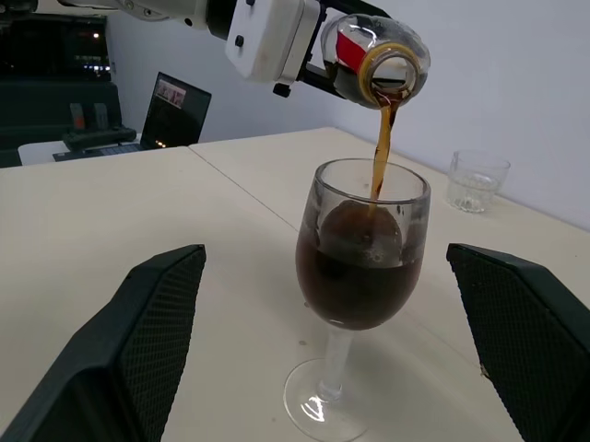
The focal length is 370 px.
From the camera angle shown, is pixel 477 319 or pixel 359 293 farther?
pixel 359 293

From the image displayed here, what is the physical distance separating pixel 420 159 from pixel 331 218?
0.596 m

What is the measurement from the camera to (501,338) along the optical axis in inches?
3.07

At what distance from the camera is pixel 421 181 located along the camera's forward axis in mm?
187

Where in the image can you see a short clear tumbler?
(477,181)

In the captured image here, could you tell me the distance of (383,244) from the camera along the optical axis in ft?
0.569

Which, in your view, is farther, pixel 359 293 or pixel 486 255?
pixel 359 293

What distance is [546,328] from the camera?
65 mm

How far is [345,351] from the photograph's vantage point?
0.245m

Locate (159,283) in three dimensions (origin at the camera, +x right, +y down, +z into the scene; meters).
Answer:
(-0.026, 0.012, 0.071)

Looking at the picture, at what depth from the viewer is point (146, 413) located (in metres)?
0.064

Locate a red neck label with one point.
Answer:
[348, 52]

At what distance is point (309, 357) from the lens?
0.943ft

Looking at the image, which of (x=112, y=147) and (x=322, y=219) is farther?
(x=112, y=147)

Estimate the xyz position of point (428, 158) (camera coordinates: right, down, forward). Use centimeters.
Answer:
(26.2, -12.1, 69.6)

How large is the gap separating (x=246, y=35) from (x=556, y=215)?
577 mm

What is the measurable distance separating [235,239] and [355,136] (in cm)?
50.5

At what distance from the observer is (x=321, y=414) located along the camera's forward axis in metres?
0.246

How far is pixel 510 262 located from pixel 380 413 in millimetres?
214
